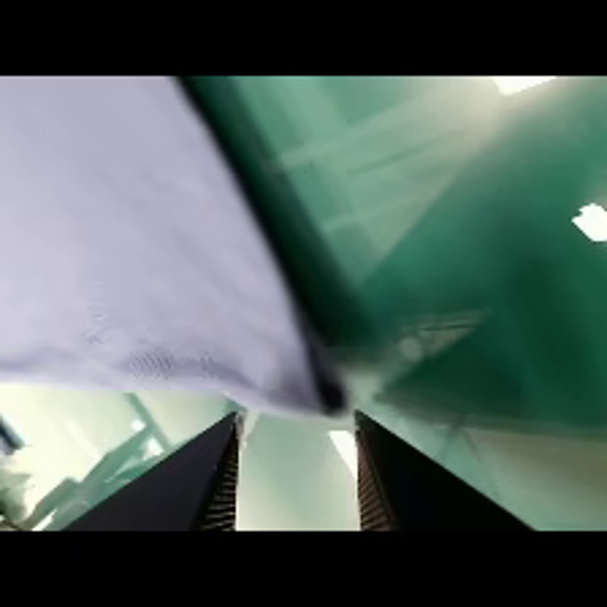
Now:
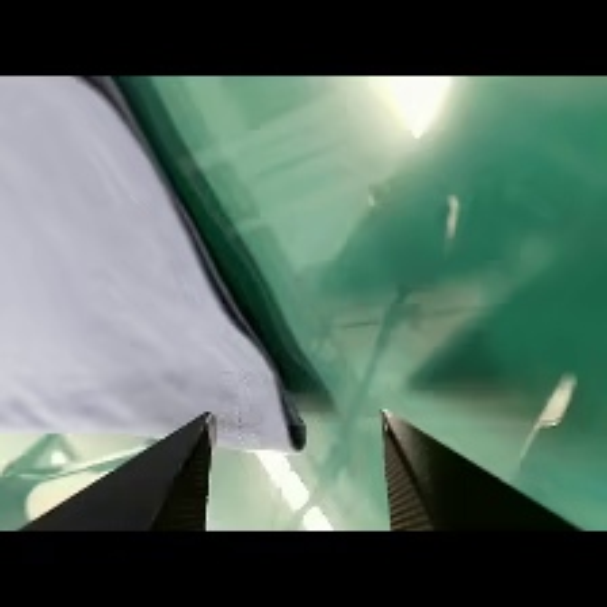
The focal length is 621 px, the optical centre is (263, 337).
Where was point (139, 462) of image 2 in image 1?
on the gripper
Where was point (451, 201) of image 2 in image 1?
moved
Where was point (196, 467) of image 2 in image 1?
on the gripper
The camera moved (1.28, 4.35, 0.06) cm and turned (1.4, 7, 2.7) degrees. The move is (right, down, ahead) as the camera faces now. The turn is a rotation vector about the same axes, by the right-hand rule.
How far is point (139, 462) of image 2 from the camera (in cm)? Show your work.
In image 1: it moves with the camera, so can't triangulate
Estimated depth ≈ 13.2 cm
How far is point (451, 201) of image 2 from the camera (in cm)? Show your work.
In image 1: it moved, so can't triangulate
Estimated depth ≈ 12.7 cm
